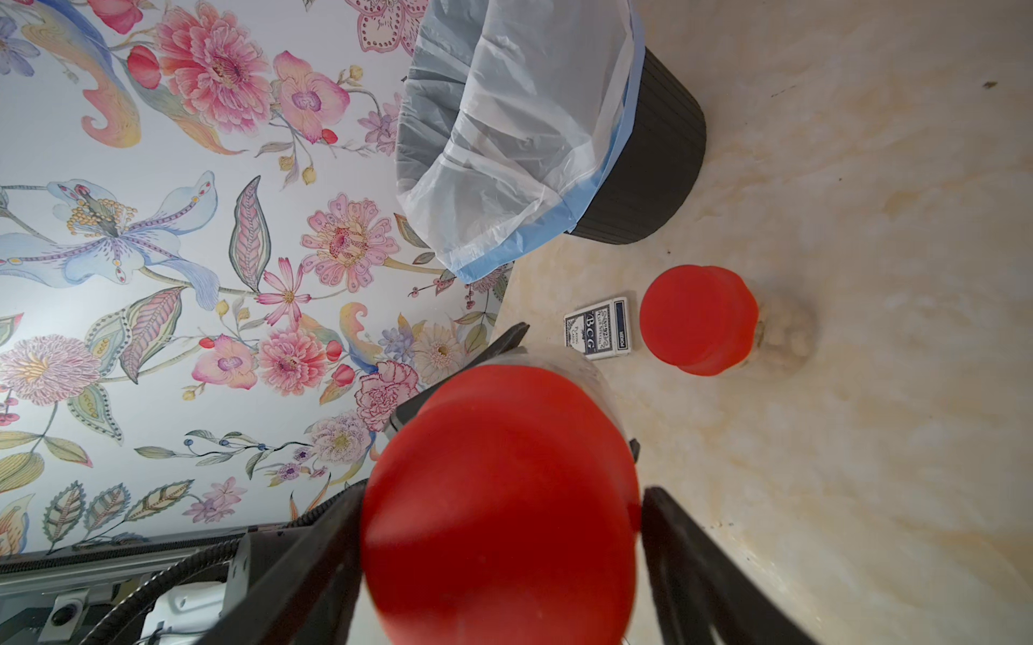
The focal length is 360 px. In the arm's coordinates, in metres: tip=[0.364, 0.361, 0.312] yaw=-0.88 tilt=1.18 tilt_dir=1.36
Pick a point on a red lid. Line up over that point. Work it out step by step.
Red lid: at (497, 502)
Going straight down, the gripper lands at: (506, 514)
Offset right in the picture: about 0.018 m (measured in the arm's xy plane; from this camera angle, the point appears left of the landing spot)
Offset up in the picture: about 0.005 m
Picture right, in the arm's axes = (cos(yaw), sin(yaw)) = (cos(-0.88), sin(-0.88)) = (0.637, -0.771)
Picture up, in the arm's axes = (-sin(yaw), cos(yaw)) = (0.771, 0.637)
Move = offset right * picture right + offset up * picture up = 0.018 * (0.637, -0.771) + 0.005 * (0.771, 0.637) = (0.015, -0.011) m
Target = tip + move = (0.364, 0.361) + (0.015, -0.011) = (0.379, 0.350) m
Length of the move = sqrt(0.015^2 + (-0.011)^2) = 0.019 m
Lined up before moving (within 0.02 m)? 0.019 < 0.02, so yes
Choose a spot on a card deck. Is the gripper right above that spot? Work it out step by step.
Card deck: at (599, 332)
Going straight down, the gripper lands at: (506, 514)
Offset right in the picture: about -0.213 m (measured in the arm's xy plane; from this camera angle, the point appears right of the landing spot)
Offset up in the picture: about 0.145 m
Picture right, in the arm's axes = (cos(yaw), sin(yaw)) = (cos(-0.88), sin(-0.88)) = (0.637, -0.771)
Picture up, in the arm's axes = (-sin(yaw), cos(yaw)) = (0.771, 0.637)
Move = offset right * picture right + offset up * picture up = -0.213 * (0.637, -0.771) + 0.145 * (0.771, 0.637) = (-0.024, 0.257) m
Target = tip + move = (0.364, 0.361) + (-0.024, 0.257) = (0.340, 0.618) m
Length of the move = sqrt((-0.024)^2 + 0.257^2) = 0.258 m
Lined up (within 0.02 m)? 0.258 >= 0.02, so no
